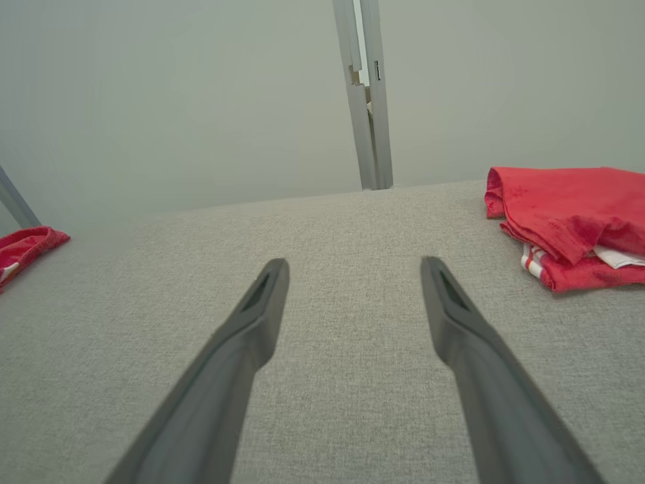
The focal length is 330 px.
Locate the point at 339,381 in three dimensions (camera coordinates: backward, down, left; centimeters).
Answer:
(-21.6, 9.1, -1.1)

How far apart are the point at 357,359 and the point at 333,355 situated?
0.056 ft

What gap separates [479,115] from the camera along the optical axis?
0.658 meters

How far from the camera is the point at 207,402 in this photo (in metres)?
0.064

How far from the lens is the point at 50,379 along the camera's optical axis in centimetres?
27.4

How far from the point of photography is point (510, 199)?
1.036ft

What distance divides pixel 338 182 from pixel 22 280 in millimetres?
587

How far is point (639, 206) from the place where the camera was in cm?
26.9

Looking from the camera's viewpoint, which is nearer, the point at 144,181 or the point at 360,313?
the point at 360,313

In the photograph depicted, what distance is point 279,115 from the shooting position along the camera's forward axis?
72.7cm

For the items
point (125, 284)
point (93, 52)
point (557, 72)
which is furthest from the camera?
point (93, 52)

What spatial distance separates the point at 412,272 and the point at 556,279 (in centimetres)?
10.7

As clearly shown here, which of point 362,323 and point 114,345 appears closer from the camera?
point 362,323

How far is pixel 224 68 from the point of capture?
0.690 metres

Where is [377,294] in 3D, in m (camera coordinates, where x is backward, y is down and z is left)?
(-0.273, 0.044, -0.045)

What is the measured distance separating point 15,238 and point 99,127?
42.0 cm

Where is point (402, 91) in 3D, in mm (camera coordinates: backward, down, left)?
(-660, -306, -162)

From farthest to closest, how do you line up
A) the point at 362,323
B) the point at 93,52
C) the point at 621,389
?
the point at 93,52
the point at 362,323
the point at 621,389

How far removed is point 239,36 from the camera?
653mm

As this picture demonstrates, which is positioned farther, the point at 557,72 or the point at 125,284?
the point at 557,72

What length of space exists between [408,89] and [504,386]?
69.6 cm

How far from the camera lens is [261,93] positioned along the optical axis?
27.78 inches

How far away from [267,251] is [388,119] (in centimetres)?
47.3
